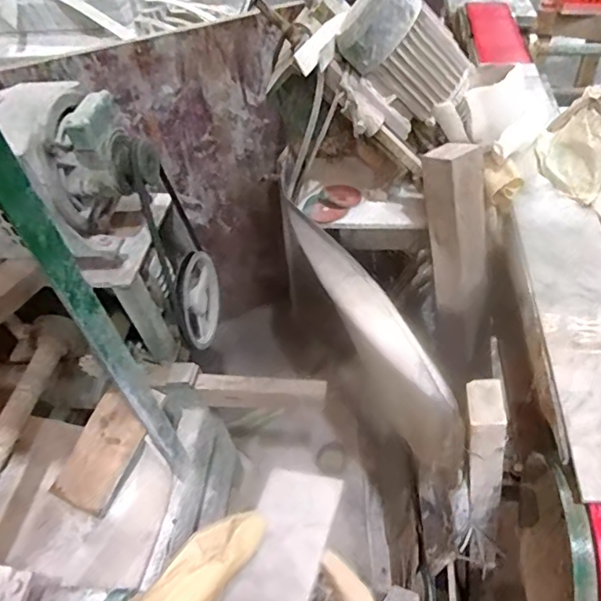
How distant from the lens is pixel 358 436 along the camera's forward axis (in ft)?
4.714

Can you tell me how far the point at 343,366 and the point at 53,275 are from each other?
0.989 metres

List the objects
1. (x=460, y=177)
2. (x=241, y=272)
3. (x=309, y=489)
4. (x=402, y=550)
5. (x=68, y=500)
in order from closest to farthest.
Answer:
(x=309, y=489)
(x=460, y=177)
(x=68, y=500)
(x=402, y=550)
(x=241, y=272)

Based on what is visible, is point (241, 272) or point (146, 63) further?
point (241, 272)

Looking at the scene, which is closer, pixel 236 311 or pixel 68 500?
pixel 68 500

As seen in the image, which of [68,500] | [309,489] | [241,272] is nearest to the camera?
[309,489]

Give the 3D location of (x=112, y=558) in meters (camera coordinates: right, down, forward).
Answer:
(-0.328, 0.462, 0.976)

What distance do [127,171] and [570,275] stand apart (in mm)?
758

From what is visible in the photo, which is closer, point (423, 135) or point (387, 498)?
point (423, 135)

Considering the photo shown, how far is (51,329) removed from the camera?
1.030 meters

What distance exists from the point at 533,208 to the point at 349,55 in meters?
0.427

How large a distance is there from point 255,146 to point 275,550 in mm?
1132

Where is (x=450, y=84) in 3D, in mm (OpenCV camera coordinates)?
(277, -394, 921)

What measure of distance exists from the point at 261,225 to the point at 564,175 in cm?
90.8

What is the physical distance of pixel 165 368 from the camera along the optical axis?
3.681 feet

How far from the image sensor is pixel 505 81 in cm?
89.9

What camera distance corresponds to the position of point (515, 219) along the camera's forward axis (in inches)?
35.82

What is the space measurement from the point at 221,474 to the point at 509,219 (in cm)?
89.7

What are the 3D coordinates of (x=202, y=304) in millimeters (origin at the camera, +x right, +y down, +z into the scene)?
(-205, 8, 1163)

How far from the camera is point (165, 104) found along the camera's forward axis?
47.56 inches

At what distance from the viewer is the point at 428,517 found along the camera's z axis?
99.0 centimetres

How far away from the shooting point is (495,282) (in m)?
0.968

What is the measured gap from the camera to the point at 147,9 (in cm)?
160.6
